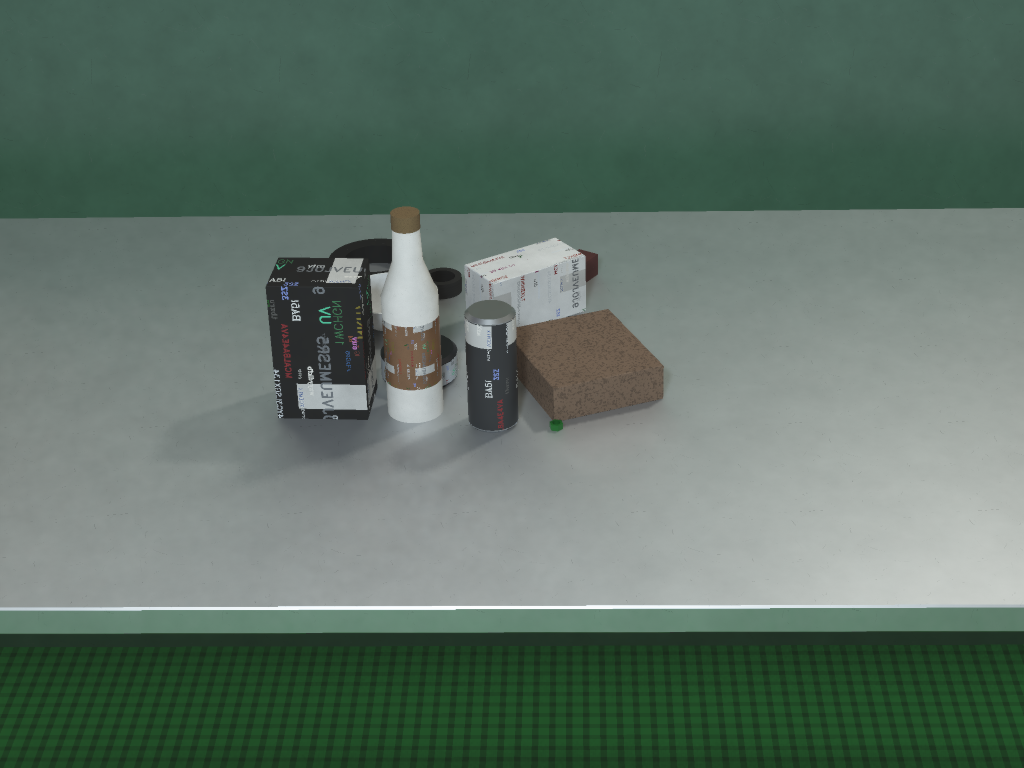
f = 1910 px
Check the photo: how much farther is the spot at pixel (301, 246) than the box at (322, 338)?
About 0.43m

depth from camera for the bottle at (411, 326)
About 1.97m

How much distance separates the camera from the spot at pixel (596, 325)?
About 2.12m

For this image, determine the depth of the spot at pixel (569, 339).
About 2.10m

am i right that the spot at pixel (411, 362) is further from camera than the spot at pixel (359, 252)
No

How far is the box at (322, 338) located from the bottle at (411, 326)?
About 0.10m

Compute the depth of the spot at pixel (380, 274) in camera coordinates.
About 2.26m

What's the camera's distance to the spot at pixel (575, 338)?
About 2.10m

